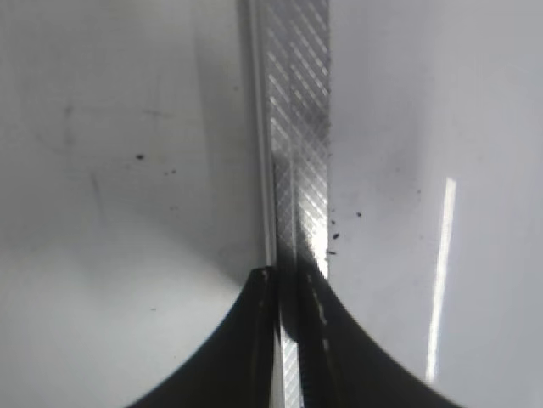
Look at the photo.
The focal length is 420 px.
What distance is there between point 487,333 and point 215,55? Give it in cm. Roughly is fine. roughly 13 cm
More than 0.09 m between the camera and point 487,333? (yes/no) Yes.
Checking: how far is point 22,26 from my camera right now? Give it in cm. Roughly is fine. 9 cm or so.
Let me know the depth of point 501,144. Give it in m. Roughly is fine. Roughly 0.12 m from the viewpoint.
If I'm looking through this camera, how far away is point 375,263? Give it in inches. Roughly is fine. Its depth is about 5 in.
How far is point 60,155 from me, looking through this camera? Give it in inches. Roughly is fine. Looks like 4 in.
